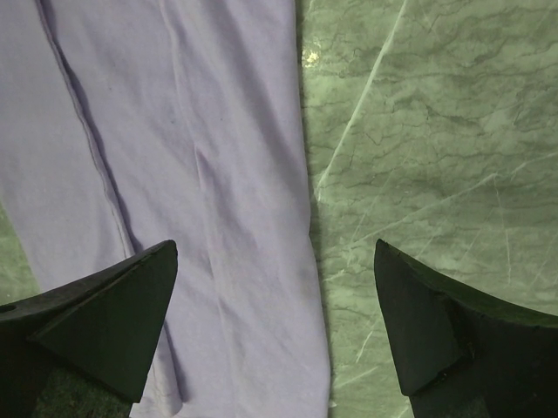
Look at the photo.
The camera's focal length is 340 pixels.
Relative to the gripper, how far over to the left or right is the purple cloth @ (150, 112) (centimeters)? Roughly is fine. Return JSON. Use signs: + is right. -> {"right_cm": -9}
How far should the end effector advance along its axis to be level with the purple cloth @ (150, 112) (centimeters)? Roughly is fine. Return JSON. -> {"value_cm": 11}
